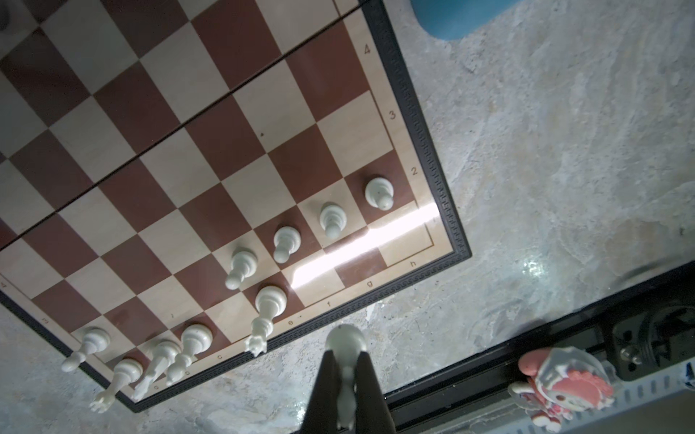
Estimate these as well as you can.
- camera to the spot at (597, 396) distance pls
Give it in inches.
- 6.6in, roughly.
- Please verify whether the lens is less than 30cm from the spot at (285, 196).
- Yes.
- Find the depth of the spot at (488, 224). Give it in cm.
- It's roughly 16.7cm from the lens.
